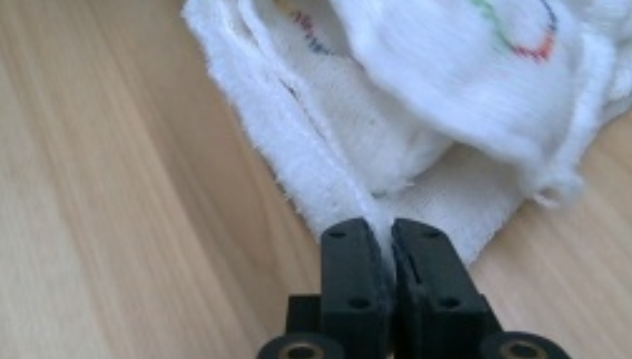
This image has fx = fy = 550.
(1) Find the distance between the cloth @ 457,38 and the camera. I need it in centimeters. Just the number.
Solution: 10.4
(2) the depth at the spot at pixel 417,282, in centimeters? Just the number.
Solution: 7.9
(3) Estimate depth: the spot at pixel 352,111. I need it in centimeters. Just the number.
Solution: 11.5
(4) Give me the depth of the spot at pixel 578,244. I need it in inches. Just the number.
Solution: 5.4
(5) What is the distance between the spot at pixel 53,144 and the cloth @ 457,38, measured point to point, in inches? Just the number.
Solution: 4.1
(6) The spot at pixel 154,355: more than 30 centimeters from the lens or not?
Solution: no
